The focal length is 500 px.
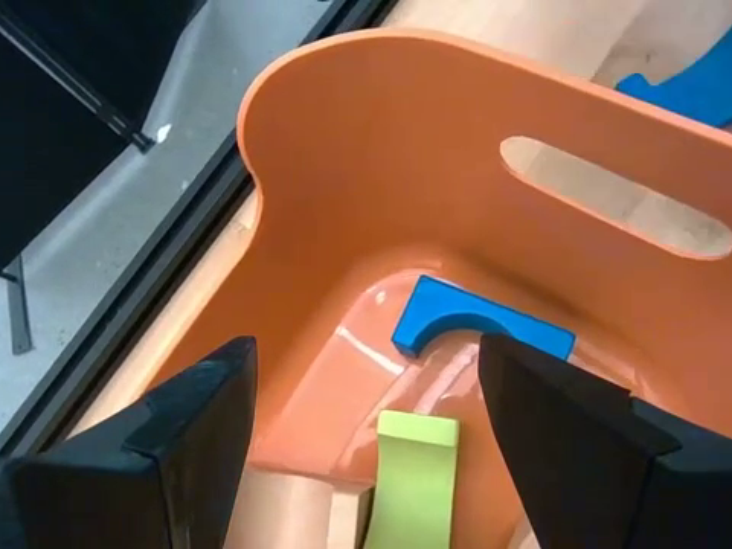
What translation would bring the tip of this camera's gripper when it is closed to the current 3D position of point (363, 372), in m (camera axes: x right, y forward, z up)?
(-0.001, 0.105, -0.023)

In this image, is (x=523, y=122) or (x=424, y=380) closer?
(x=523, y=122)

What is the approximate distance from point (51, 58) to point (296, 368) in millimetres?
1160

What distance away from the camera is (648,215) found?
22.1cm

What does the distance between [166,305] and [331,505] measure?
13.0cm

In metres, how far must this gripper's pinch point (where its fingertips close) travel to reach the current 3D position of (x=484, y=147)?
0.08

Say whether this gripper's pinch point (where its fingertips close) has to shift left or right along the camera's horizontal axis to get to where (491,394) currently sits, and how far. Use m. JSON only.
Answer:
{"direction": "right", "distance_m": 0.025}

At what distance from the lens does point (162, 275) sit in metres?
0.24

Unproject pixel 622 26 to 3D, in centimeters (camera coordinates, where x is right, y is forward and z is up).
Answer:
(12.3, 24.9, 11.9)

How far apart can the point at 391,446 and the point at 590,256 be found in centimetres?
9.5

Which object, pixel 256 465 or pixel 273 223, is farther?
pixel 256 465

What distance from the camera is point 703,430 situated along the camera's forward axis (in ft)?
0.22

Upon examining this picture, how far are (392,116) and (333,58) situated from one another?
26 millimetres

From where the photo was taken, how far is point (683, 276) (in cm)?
14.3

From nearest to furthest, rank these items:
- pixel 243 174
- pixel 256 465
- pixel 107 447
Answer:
pixel 107 447 → pixel 256 465 → pixel 243 174

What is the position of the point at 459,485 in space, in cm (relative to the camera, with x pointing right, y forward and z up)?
(3.6, 19.6, -8.3)

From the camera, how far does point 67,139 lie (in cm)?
116.3

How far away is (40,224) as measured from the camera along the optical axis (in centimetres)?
126.0

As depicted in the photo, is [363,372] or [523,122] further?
[363,372]

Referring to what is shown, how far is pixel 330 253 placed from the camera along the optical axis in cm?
20.3

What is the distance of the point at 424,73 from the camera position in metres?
0.13

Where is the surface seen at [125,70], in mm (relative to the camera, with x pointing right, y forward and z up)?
(-625, 1230, 530)

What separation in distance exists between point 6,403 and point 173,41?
107.7 centimetres

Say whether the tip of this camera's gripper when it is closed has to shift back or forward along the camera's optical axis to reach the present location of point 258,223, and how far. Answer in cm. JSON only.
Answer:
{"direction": "forward", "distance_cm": 5.4}

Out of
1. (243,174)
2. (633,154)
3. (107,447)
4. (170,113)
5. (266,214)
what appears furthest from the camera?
(170,113)

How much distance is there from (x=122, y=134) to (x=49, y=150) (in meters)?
0.19

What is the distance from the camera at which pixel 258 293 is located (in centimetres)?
18.1
